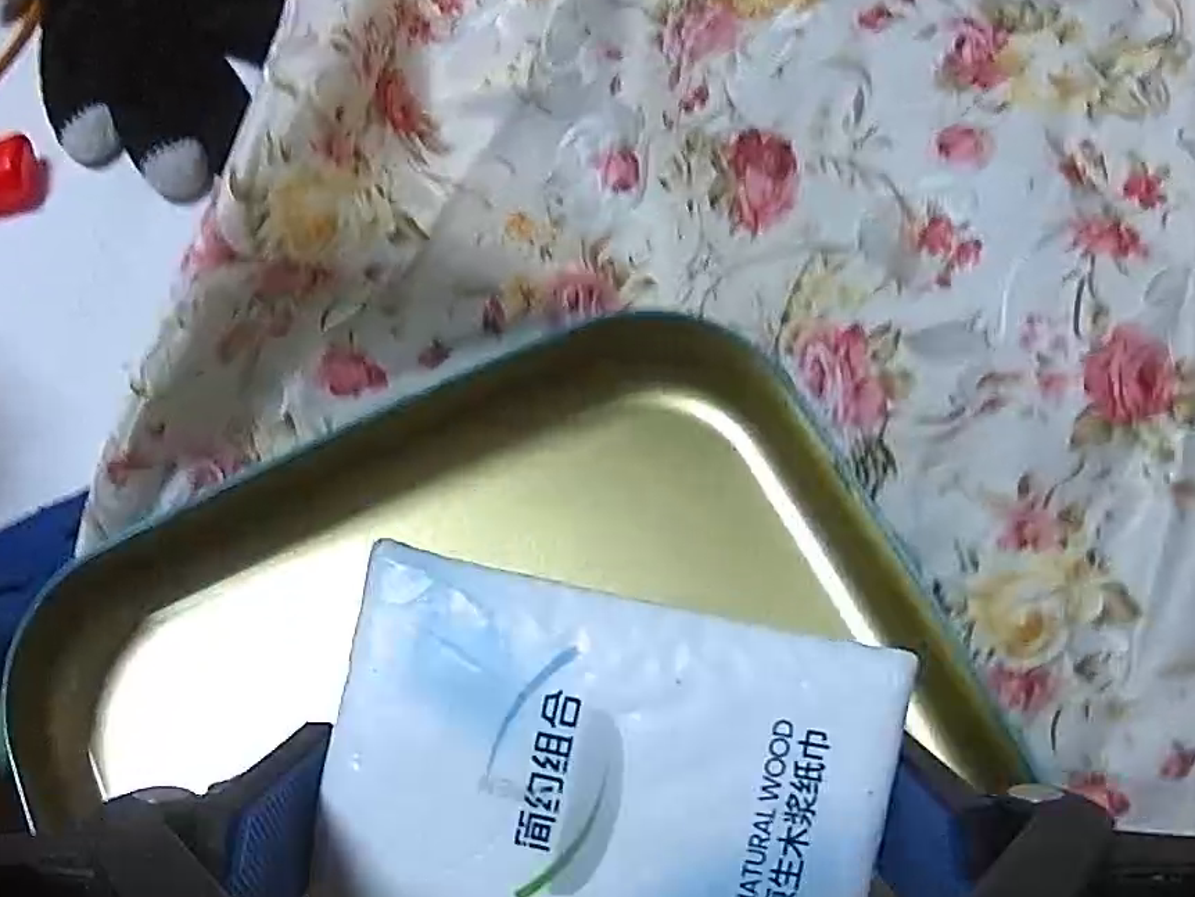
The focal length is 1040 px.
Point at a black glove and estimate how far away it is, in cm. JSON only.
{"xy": [140, 0], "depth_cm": 30.7}
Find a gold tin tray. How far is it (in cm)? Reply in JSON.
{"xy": [542, 444], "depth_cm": 25.6}
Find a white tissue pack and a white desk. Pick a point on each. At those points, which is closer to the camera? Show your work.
White tissue pack: at (618, 777), depth: about 11.0 cm
White desk: at (71, 291), depth: about 28.8 cm
Depths: 11.0 < 28.8
Closer: white tissue pack
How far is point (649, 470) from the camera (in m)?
0.253
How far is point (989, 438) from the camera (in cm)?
21.1
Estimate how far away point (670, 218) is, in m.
0.271
